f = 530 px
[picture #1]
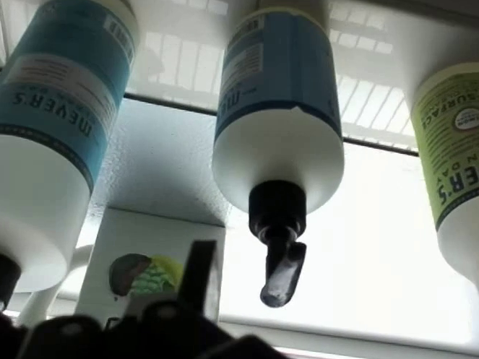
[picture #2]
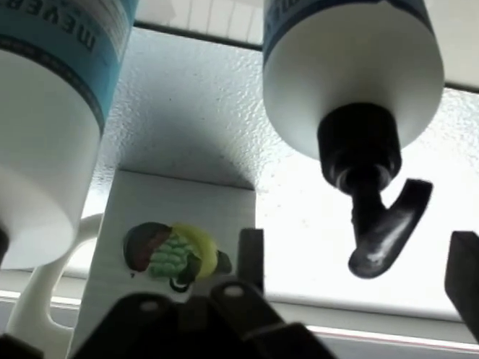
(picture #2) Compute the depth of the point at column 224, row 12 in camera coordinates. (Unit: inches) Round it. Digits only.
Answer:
12
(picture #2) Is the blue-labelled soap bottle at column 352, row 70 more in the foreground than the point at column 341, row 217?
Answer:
Yes
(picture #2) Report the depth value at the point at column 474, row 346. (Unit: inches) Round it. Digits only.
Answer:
22
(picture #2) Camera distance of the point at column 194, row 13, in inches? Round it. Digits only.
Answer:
12
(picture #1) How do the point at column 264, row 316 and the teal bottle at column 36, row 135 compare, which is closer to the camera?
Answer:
teal bottle at column 36, row 135
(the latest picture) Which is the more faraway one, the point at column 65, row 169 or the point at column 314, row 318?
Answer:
point at column 314, row 318
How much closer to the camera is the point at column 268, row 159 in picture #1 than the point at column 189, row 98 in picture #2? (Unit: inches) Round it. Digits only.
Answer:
4
